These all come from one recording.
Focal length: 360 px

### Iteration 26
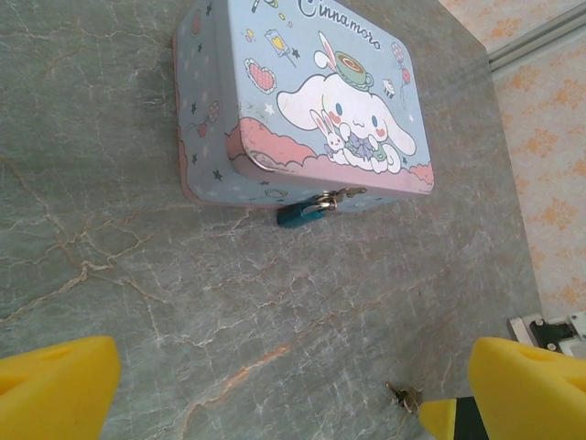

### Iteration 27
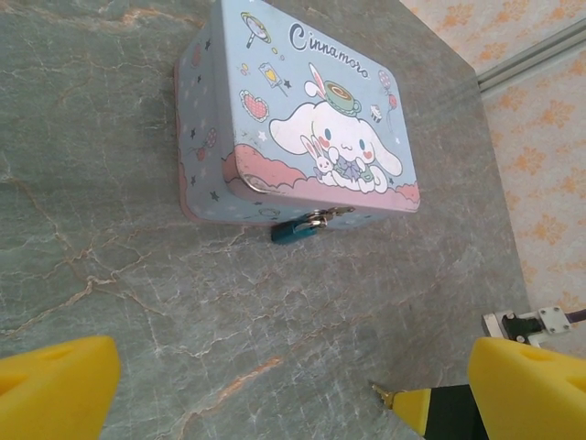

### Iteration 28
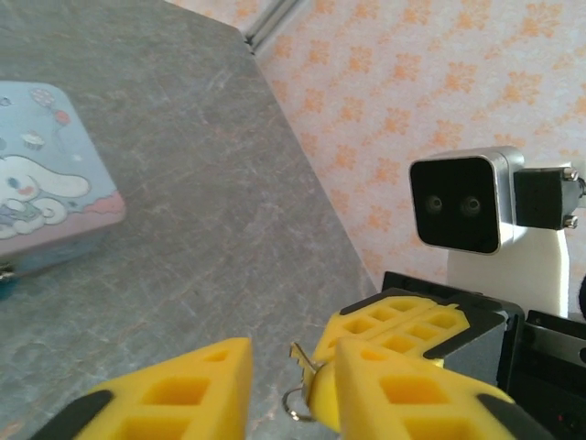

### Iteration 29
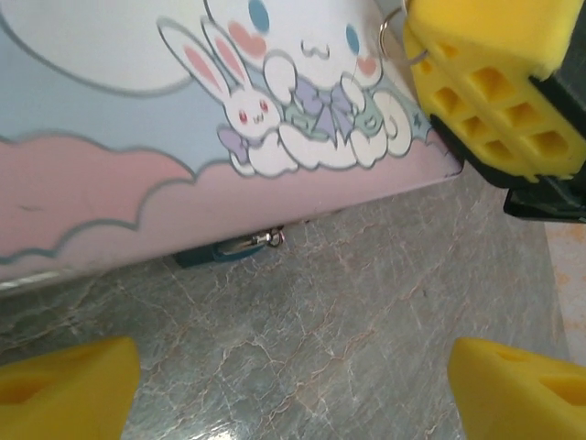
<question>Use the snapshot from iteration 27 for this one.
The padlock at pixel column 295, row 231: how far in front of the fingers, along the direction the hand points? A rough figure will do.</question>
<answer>About 16 cm along the axis.</answer>
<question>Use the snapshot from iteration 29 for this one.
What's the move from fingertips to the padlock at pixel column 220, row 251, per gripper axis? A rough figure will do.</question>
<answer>2 cm to the left, 1 cm up and 3 cm forward in the gripper frame.</answer>
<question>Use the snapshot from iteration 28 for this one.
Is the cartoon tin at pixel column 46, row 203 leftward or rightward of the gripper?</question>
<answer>I'd say left.</answer>
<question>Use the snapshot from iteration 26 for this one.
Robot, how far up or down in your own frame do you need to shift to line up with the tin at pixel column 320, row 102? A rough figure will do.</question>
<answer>Should be 4 cm up.</answer>
